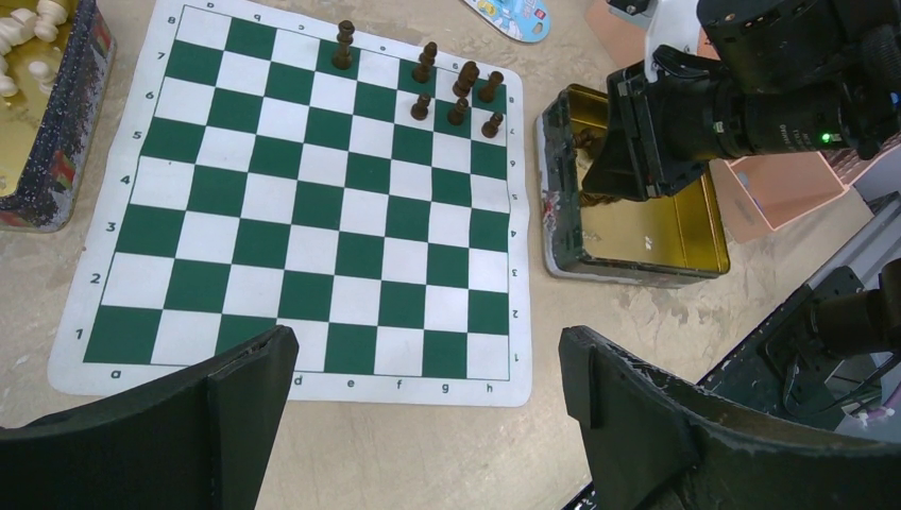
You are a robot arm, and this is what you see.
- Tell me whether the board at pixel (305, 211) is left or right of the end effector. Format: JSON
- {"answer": "left"}
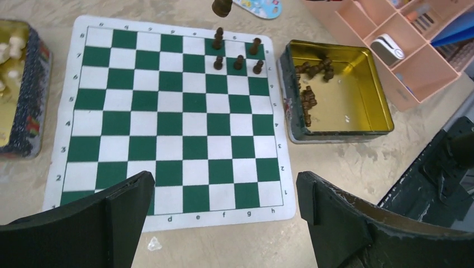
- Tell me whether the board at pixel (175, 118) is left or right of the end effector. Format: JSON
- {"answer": "left"}
